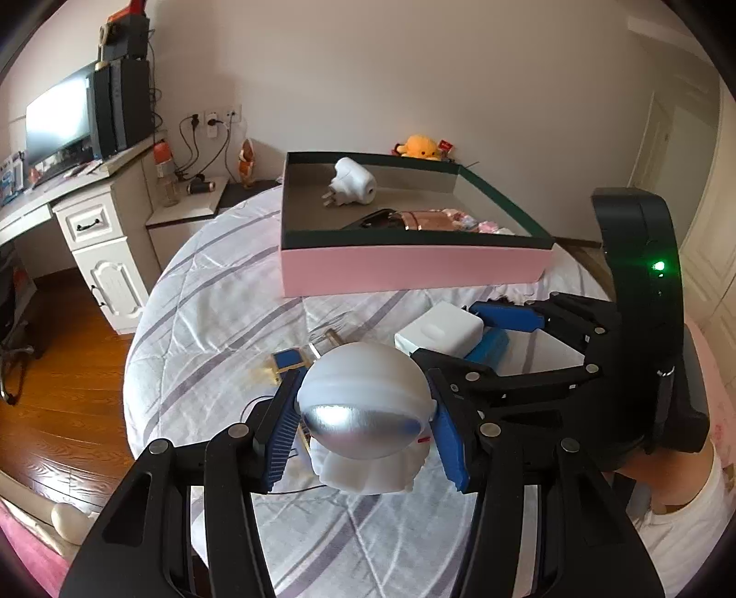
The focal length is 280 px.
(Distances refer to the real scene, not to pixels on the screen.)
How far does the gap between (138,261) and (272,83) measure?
91.0 cm

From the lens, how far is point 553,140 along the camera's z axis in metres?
1.37

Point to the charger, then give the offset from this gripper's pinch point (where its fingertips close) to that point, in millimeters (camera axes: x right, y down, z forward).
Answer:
[439,329], offset (52, -17, 51)

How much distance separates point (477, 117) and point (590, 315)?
5.117 ft

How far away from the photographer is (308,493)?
0.12 metres

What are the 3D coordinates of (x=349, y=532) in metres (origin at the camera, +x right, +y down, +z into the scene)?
(-0.006, 0.115, 0.107)

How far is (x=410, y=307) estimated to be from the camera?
0.23 meters

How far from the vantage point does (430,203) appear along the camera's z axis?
0.40 meters

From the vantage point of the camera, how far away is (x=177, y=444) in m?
0.12

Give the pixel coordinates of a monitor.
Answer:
(60, 124)

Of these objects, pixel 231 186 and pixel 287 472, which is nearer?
pixel 287 472

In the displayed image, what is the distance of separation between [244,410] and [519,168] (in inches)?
78.04

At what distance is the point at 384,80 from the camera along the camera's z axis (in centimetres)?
100.8

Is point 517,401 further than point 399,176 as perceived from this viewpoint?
No

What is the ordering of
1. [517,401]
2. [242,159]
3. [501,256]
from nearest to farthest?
[517,401] → [501,256] → [242,159]

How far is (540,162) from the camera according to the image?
1.49 meters

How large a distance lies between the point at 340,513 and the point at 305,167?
0.40 meters

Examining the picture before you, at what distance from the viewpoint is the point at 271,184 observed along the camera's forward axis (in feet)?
3.81

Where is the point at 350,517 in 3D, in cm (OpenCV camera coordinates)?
(-0.5, 10.9, 11.4)
